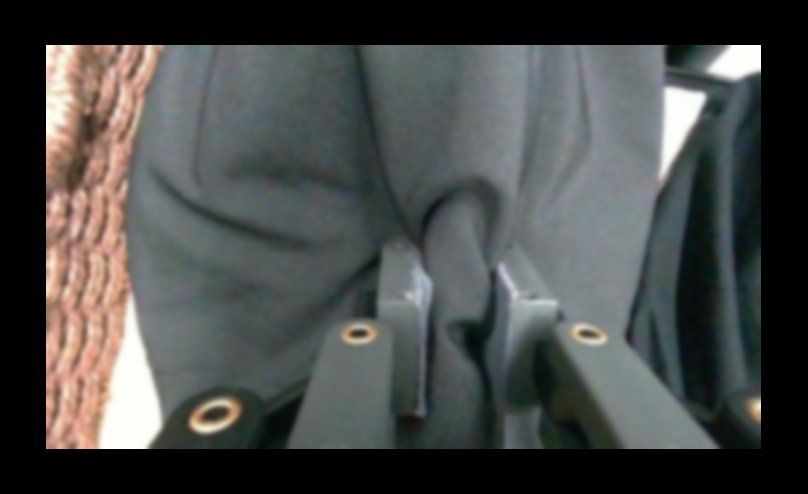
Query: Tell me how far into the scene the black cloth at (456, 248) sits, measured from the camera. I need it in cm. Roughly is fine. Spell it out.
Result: Nine centimetres
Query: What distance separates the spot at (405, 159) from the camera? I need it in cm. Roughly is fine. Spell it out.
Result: Nine centimetres
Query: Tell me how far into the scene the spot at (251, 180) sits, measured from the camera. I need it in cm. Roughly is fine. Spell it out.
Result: Eleven centimetres
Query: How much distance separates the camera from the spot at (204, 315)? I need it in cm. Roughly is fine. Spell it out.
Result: Twelve centimetres
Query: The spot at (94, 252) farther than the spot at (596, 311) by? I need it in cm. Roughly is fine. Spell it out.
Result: Six centimetres
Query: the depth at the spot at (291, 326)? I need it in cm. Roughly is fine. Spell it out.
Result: Thirteen centimetres
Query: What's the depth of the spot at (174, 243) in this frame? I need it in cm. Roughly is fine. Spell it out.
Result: Eleven centimetres
